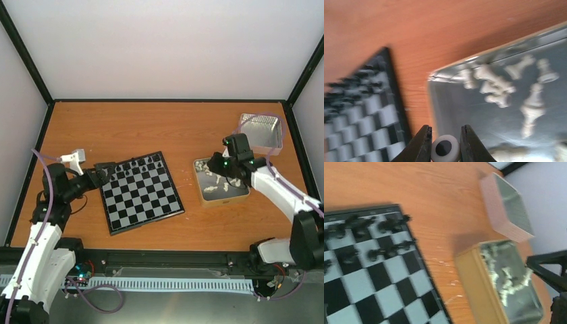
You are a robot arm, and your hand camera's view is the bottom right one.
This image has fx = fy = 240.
Quick sanity check: is the board located at 363,287 closer than 30 cm to the end effector tips? -> yes
Quick sanity check: is the piece tin located at 487,318 closer than 10 cm to the end effector tips? -> no
